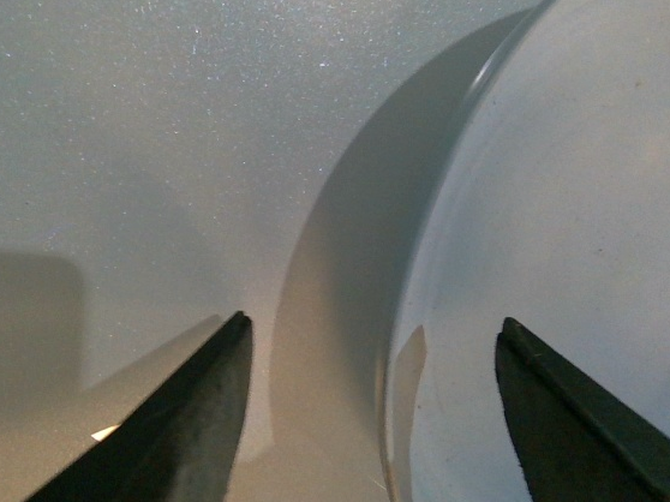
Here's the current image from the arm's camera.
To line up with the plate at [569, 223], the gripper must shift right.
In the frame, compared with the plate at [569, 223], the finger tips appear lower.
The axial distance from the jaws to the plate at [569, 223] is 3.9 centimetres.
